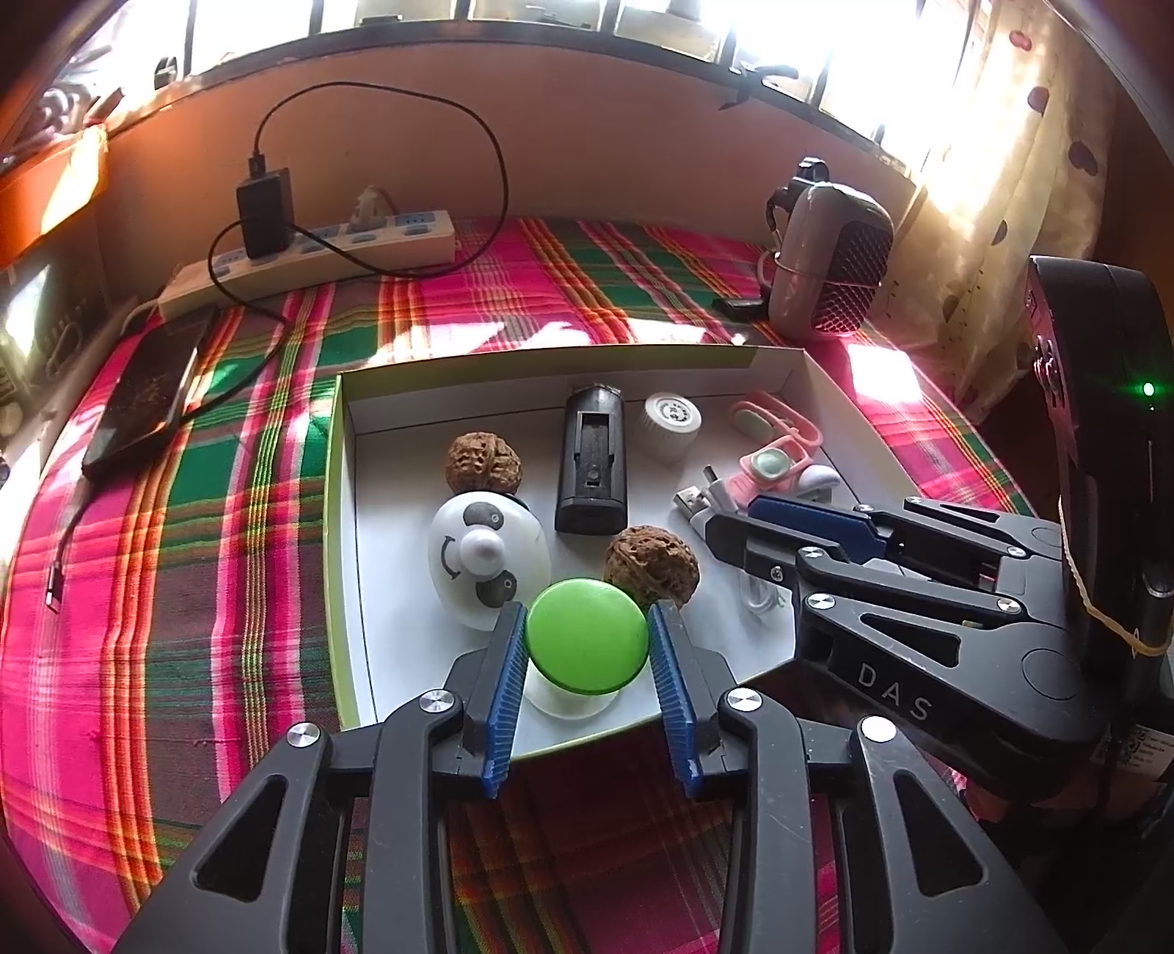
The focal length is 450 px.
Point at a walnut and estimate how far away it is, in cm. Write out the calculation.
Pixel: (651, 563)
Edge pixels: (614, 537), (690, 599)
Size in pixels = sqrt((690 - 614)^2 + (599 - 537)^2) = 98 px
Real size: about 3.2 cm
Depth = focal length * real size / size in pixels = 450 * 3.2 / 98 = 14.7 cm
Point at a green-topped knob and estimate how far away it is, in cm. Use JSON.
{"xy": [588, 635], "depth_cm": 11.3}
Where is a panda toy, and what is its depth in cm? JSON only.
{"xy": [489, 558], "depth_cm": 13.3}
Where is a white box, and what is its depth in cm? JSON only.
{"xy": [558, 368], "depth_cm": 19.2}
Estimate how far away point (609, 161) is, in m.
0.38
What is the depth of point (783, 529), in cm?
13.8
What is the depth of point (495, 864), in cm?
9.7
